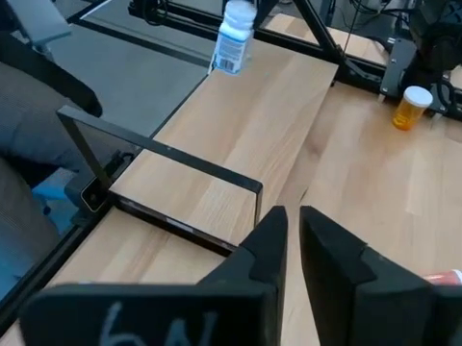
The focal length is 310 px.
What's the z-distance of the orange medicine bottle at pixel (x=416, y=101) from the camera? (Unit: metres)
0.512
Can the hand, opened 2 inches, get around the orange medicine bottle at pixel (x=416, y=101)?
yes
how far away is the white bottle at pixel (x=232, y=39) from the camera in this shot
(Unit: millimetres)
393
